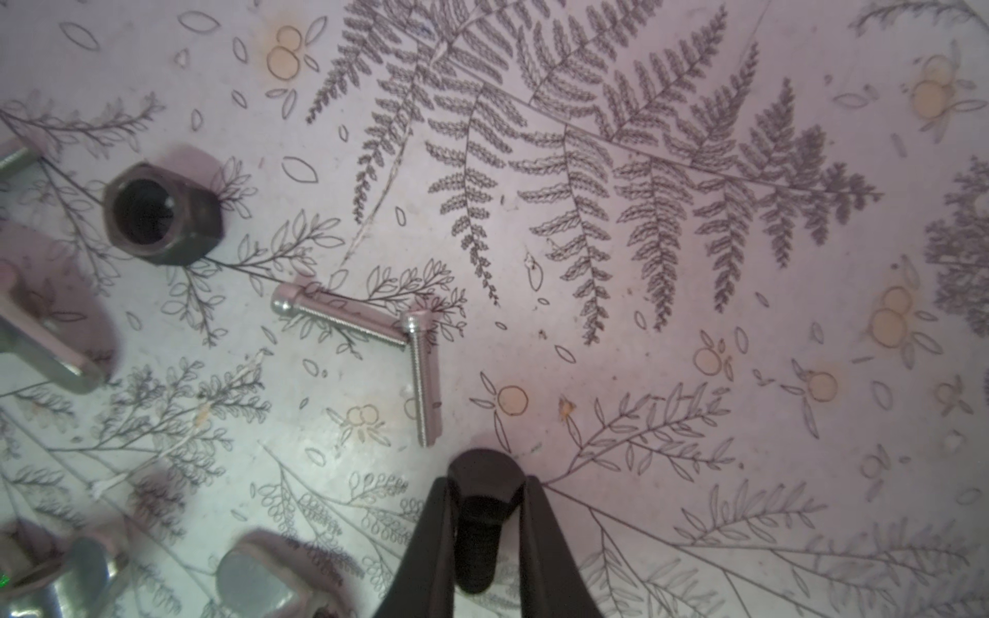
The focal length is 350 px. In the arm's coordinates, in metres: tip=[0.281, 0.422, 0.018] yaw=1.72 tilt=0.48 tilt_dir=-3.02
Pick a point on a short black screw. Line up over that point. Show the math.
Short black screw: at (482, 534)
Going straight down, the gripper lands at: (490, 490)
Error right in the picture: about -0.002 m
Error up in the picture: about 0.004 m
Picture right, in the arm's axes = (cos(yaw), sin(yaw)) = (cos(1.72), sin(1.72)) = (-0.149, 0.989)
Picture up, in the arm's axes = (-sin(yaw), cos(yaw)) = (-0.989, -0.149)
Move = error right * picture right + error up * picture up = -0.002 * (-0.149, 0.989) + 0.004 * (-0.989, -0.149) = (-0.004, -0.003) m
Goal = tip + move = (0.281, 0.422) + (-0.004, -0.003) = (0.277, 0.419) m
Length of the move = sqrt((-0.004)^2 + (-0.003)^2) = 0.005 m
Lined up before moving (within 0.02 m)? 0.005 < 0.02, so yes
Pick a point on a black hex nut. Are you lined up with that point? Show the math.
Black hex nut: at (160, 214)
Going straight down, the gripper lands at: (490, 490)
Error right in the picture: about -0.091 m
Error up in the picture: about 0.072 m
Picture right, in the arm's axes = (cos(yaw), sin(yaw)) = (cos(1.72), sin(1.72)) = (-0.149, 0.989)
Picture up, in the arm's axes = (-sin(yaw), cos(yaw)) = (-0.989, -0.149)
Move = error right * picture right + error up * picture up = -0.091 * (-0.149, 0.989) + 0.072 * (-0.989, -0.149) = (-0.058, -0.101) m
Goal = tip + move = (0.281, 0.422) + (-0.058, -0.101) = (0.223, 0.321) m
Length of the move = sqrt((-0.058)^2 + (-0.101)^2) = 0.116 m
Lined up (within 0.02 m)? 0.116 >= 0.02, so no
